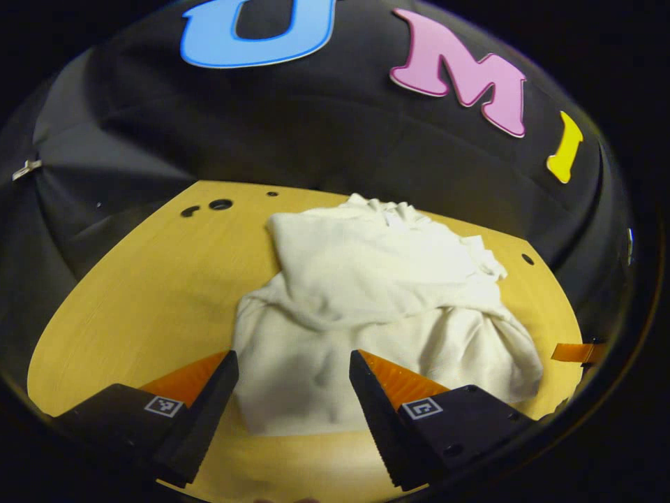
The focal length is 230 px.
Of point (138,165) and point (337,279), the camera is closer to point (337,279).
The camera sees the counter at (158,293) at a depth of 0.21 meters.
As far as I can tell, point (453,212) is 0.53 meters from the camera.
Point (239,392) sits 0.14 meters from the camera.
Measured from the camera, the closer of point (283,360) and point (205,272) is point (283,360).
Point (249,320) has a depth from the camera of 0.21 meters.
